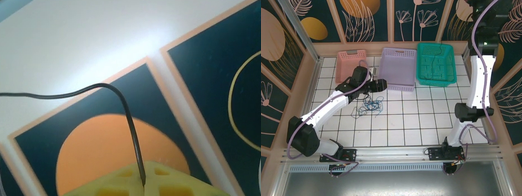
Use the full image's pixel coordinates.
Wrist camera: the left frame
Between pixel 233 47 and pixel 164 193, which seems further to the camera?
pixel 233 47

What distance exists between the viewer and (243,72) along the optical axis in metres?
0.368

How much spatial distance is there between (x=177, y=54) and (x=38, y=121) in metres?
0.297

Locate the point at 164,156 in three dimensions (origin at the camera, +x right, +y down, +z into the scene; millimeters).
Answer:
(64, 108, 409)

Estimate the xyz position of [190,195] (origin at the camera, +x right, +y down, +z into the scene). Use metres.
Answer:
(0.019, 0.031, 0.070)

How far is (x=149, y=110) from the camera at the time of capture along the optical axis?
1.322 ft

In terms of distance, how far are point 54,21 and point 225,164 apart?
16.14 inches

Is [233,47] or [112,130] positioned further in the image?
[112,130]

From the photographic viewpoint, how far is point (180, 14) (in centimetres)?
37.4

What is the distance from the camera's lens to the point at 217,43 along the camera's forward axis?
1.211 ft

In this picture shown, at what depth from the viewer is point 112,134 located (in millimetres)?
420

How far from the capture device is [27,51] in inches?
16.89

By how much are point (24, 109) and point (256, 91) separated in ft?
1.427

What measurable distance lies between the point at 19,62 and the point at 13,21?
0.079 metres

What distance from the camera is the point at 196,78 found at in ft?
1.256

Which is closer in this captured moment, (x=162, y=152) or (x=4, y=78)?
(x=162, y=152)

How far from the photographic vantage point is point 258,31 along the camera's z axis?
1.169 feet
